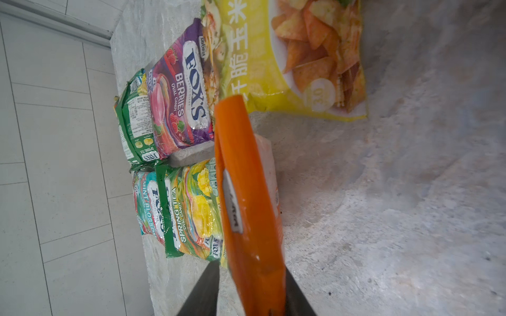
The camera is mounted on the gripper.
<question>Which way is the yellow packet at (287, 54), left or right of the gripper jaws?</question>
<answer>right</answer>
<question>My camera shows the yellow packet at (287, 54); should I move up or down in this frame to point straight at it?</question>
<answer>up</answer>
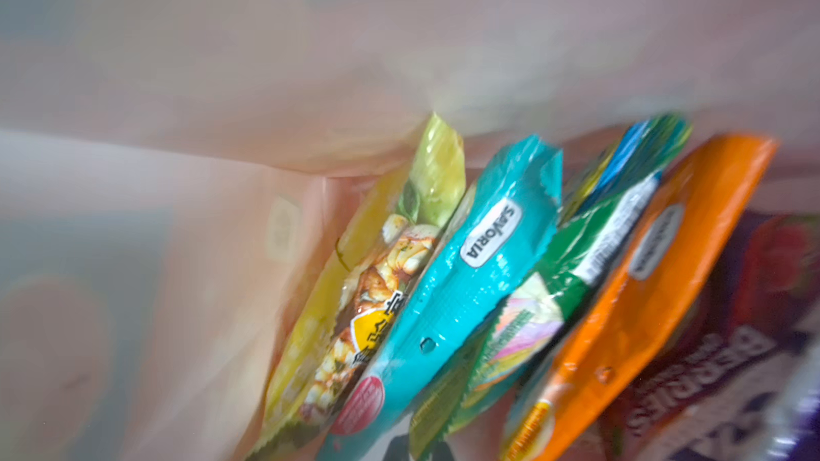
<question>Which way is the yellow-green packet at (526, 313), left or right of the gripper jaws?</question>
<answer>right</answer>
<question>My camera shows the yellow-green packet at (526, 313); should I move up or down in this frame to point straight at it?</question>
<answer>up</answer>
